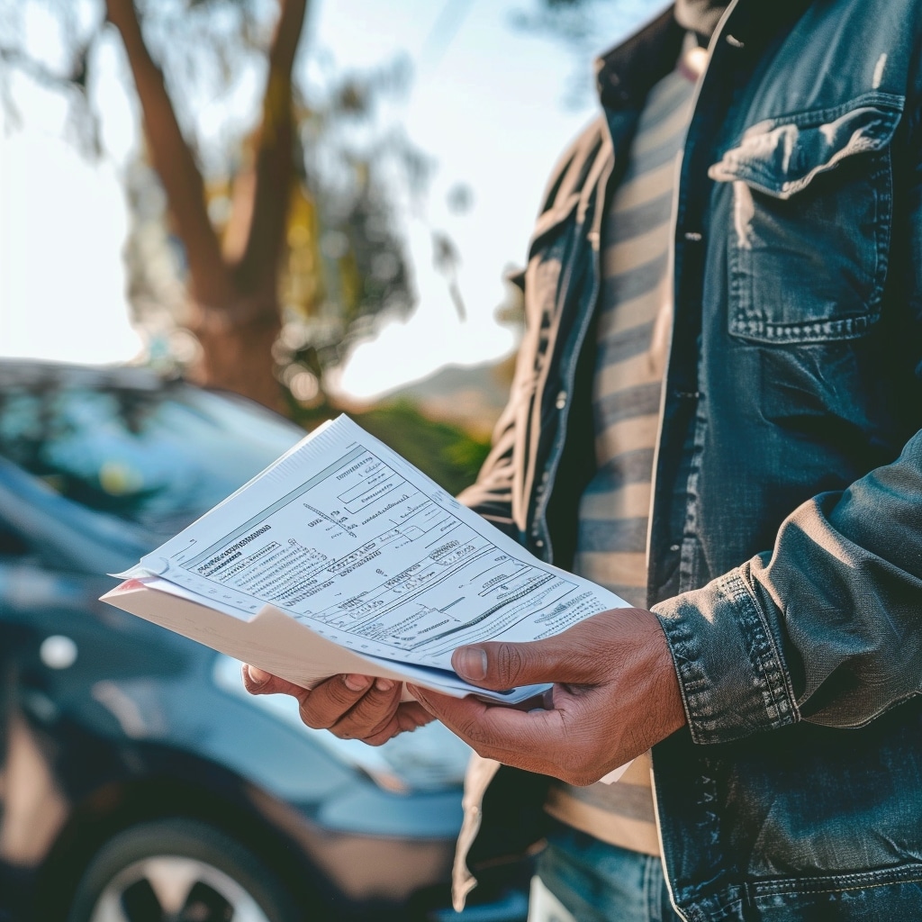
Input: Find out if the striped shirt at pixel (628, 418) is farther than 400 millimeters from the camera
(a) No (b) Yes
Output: (b) Yes
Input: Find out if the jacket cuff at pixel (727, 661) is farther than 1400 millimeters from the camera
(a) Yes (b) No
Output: (b) No
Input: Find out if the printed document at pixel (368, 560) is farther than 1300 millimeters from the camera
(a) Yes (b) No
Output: (b) No
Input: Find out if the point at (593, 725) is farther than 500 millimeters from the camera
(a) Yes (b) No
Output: (a) Yes
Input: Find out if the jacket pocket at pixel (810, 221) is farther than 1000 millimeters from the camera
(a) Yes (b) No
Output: (b) No
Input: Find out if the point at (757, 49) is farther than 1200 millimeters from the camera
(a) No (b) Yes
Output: (a) No
